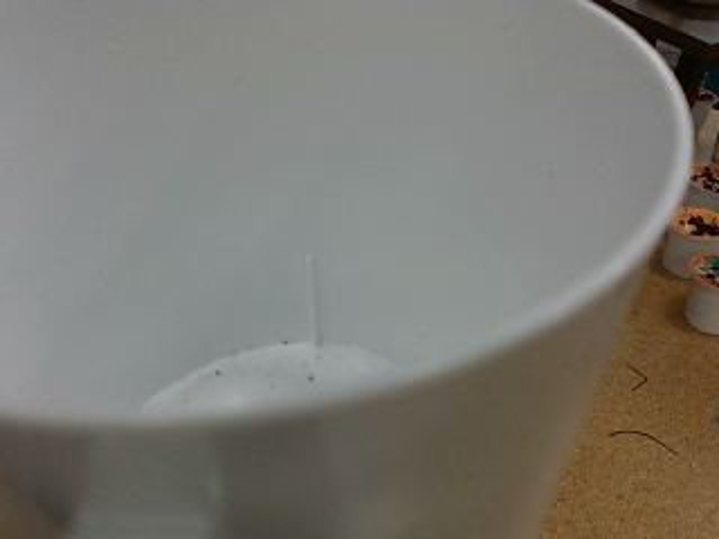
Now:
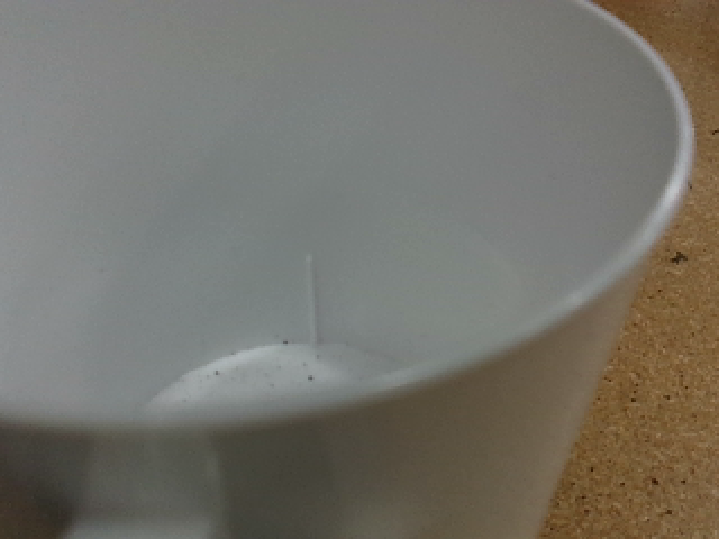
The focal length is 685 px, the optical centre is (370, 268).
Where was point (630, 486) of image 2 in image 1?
out of view
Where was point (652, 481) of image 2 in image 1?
out of view
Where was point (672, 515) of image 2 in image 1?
out of view
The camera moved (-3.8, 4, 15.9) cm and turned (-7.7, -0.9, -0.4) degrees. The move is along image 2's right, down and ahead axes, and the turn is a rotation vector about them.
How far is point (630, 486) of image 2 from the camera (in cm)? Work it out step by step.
Same point in image 1: out of view, so can't triangulate
Depth ≈ 21.1 cm
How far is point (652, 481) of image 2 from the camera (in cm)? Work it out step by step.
Same point in image 1: out of view, so can't triangulate
Depth ≈ 21.3 cm
